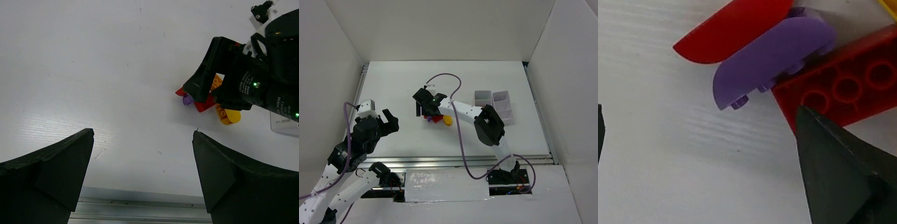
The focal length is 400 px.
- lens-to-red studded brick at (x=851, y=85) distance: 18.8cm
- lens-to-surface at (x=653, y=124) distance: 22.9cm
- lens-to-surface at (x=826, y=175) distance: 11.3cm
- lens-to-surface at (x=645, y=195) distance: 24.8cm
